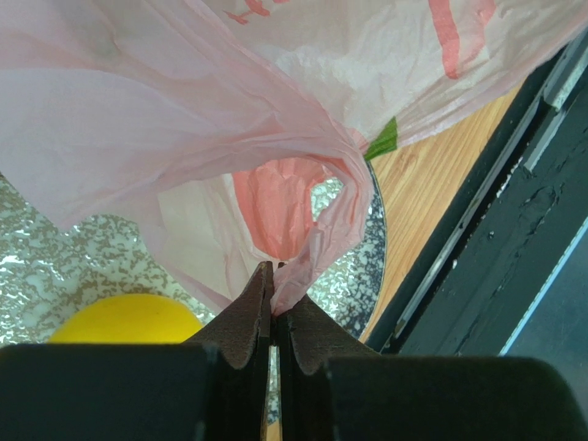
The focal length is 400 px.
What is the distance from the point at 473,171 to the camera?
1.120ft

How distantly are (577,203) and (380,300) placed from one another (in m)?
0.223

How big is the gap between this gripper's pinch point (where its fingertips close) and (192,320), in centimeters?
12.9

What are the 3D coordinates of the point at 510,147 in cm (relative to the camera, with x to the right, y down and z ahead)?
(18.6, -6.2, 34.8)

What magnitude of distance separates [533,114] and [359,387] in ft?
1.278

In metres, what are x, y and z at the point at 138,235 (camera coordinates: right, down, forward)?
(-0.095, 0.009, 0.238)

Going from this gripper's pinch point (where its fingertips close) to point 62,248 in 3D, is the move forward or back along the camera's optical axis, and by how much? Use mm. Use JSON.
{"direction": "forward", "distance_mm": 76}

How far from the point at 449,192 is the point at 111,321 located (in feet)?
0.890

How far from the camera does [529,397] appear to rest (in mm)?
32

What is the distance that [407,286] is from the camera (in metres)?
0.350

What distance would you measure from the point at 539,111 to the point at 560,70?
0.121ft

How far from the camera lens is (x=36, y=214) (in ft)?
0.703

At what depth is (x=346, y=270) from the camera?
0.989ft

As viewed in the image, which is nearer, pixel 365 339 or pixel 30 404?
pixel 30 404

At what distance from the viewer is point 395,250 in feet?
1.080

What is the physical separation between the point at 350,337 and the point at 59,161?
0.162m

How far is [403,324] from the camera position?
1.188ft

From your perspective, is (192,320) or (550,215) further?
(550,215)

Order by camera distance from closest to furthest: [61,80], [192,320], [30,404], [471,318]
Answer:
1. [30,404]
2. [61,80]
3. [192,320]
4. [471,318]

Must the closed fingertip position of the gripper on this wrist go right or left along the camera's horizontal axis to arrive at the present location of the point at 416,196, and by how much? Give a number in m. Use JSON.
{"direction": "right", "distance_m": 0.105}

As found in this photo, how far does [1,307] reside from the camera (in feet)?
0.714

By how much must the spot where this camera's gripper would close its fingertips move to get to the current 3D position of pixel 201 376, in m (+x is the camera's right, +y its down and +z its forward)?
(0.000, -0.008, -0.117)

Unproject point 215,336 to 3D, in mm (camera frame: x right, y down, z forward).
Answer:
(-16, 24, 82)

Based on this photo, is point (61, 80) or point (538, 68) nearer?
point (61, 80)

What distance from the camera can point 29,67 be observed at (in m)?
0.181

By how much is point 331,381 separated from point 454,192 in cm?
33.0

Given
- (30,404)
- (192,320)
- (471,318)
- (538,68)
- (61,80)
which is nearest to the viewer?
(30,404)
